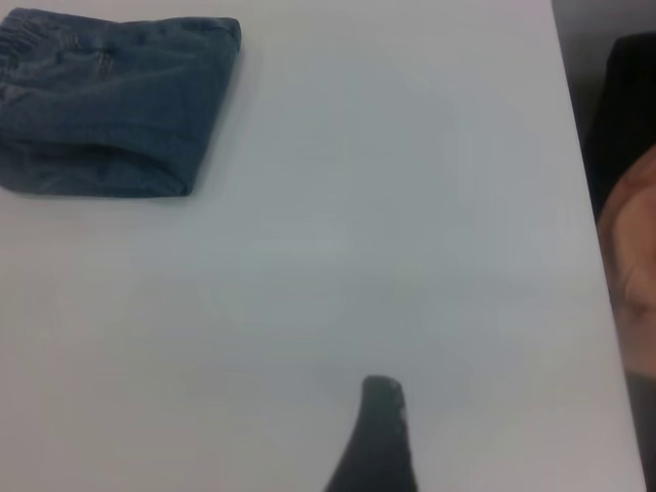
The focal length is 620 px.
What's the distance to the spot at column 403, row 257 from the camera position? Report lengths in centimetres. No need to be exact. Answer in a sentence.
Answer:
The distance from the camera to the spot at column 403, row 257 is 49 cm.
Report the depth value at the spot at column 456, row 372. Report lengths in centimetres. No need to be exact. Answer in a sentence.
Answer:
The range from the camera to the spot at column 456, row 372 is 44 cm.
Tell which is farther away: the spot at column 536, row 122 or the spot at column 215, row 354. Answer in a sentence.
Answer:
Of the spot at column 536, row 122 and the spot at column 215, row 354, the one with the larger depth is the spot at column 536, row 122.
